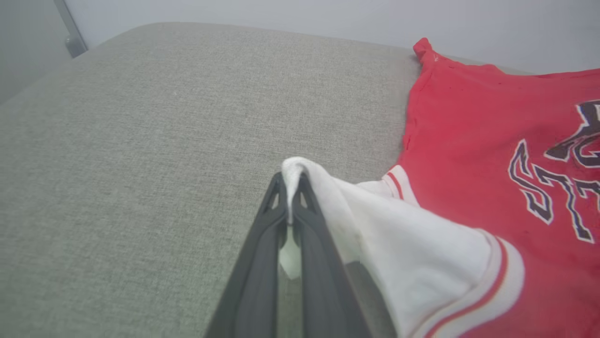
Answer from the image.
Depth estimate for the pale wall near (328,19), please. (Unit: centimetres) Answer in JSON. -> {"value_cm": 52.2}
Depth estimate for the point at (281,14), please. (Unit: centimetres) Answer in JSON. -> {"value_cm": 52.5}
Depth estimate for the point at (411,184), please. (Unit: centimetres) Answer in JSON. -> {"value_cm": 16.7}
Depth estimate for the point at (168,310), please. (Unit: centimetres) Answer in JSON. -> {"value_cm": 11.6}
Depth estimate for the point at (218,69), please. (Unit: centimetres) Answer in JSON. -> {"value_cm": 25.7}
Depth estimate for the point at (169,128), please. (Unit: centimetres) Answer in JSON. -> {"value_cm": 18.9}
